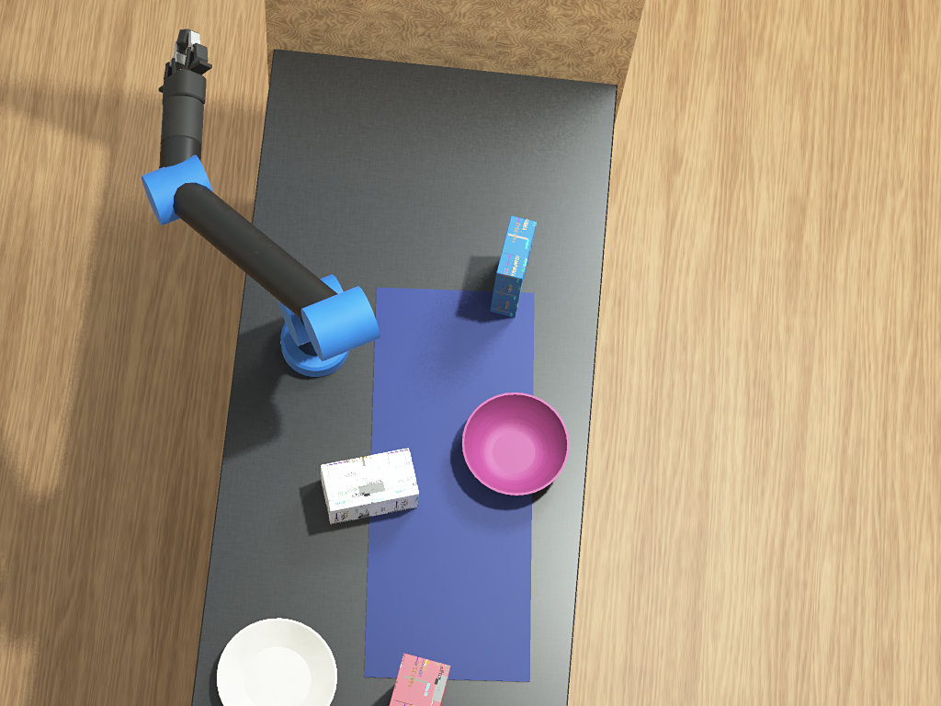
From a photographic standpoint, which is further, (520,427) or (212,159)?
(212,159)

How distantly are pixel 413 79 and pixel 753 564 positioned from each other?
104.4cm

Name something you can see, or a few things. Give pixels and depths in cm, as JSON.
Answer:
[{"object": "bowl", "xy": [515, 443], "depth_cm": 396.0}]

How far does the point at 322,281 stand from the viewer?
3.714 metres

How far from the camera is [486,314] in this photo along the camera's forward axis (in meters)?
4.025

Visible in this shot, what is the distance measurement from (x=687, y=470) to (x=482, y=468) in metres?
0.790

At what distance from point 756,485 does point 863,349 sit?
12.21 inches

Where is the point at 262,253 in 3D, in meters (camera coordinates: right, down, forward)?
(-0.282, -0.135, 3.757)

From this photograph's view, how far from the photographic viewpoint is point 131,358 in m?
4.659

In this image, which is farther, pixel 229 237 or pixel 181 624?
pixel 181 624

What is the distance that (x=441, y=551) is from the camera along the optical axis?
3.907 meters

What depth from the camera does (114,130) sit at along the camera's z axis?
4.792m

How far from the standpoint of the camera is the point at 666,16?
491.7cm

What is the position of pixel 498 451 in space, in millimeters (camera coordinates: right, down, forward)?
(40, 141, 3955)

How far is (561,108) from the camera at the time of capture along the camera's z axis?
13.581ft

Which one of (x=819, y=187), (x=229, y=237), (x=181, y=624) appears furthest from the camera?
(x=819, y=187)

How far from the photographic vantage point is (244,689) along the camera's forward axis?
3826mm

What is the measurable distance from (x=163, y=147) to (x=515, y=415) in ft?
2.065
